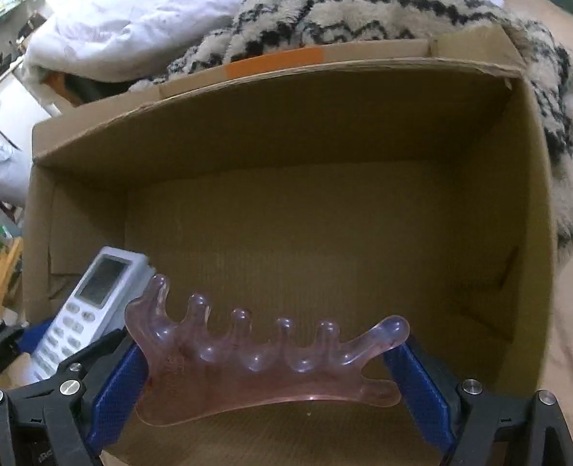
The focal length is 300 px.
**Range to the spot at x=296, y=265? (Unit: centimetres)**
20.0

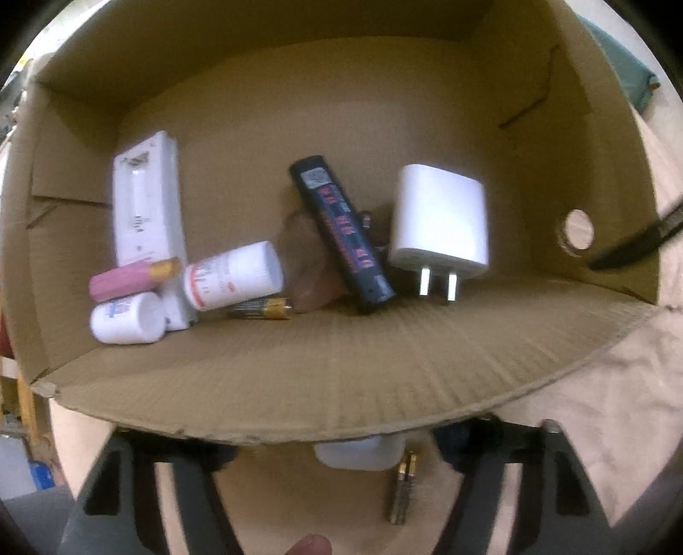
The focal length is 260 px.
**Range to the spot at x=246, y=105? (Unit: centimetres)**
12.4

